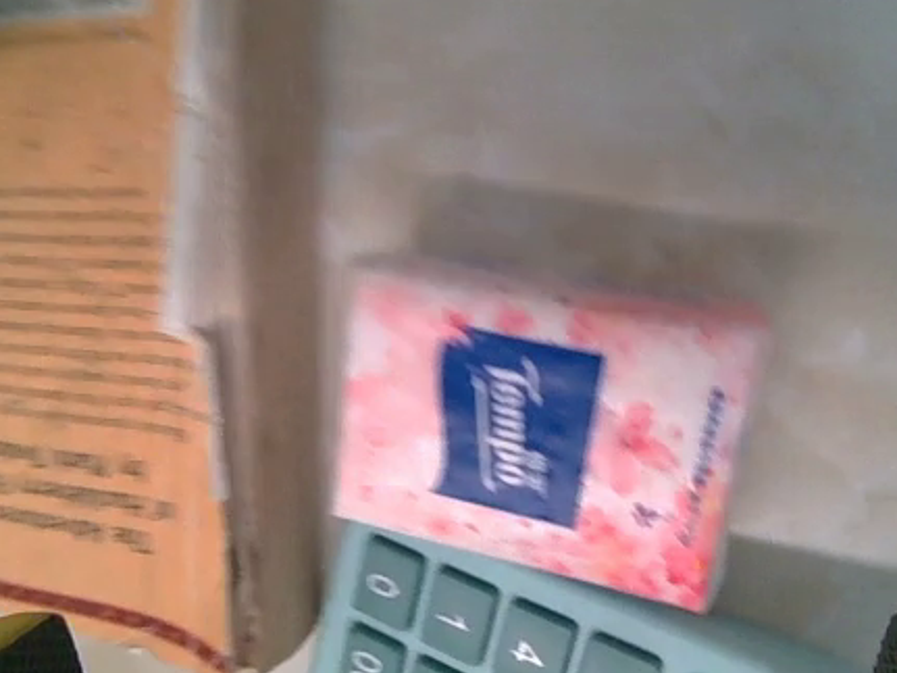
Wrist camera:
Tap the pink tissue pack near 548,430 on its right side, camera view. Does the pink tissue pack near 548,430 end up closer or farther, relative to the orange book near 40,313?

closer

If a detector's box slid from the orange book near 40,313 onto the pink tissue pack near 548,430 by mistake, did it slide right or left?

right

